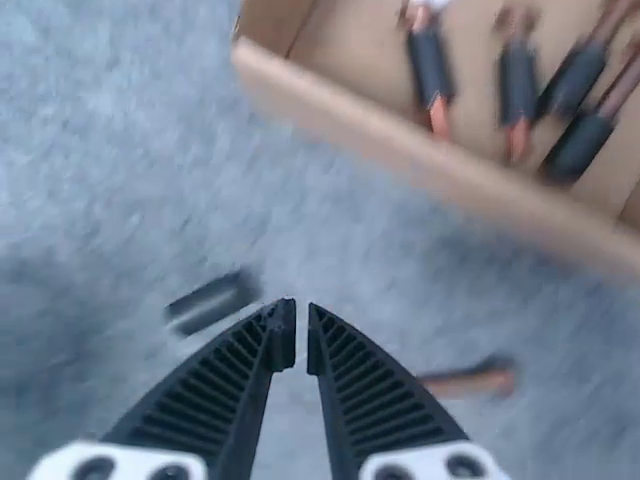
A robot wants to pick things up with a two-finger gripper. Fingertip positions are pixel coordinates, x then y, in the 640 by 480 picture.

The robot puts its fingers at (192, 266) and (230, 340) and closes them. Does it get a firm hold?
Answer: Yes

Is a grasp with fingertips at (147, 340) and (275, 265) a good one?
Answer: Yes

